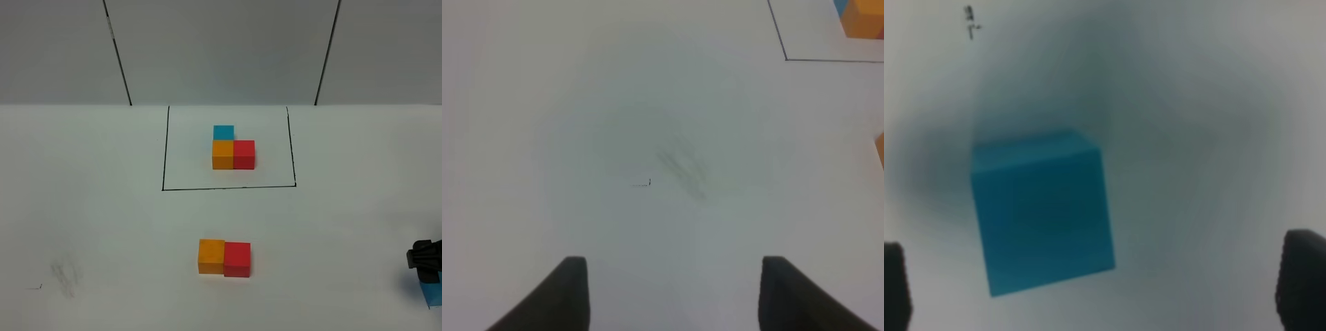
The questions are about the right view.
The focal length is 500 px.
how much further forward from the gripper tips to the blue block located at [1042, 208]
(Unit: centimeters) around 3.3 cm
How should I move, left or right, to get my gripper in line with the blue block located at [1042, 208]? left
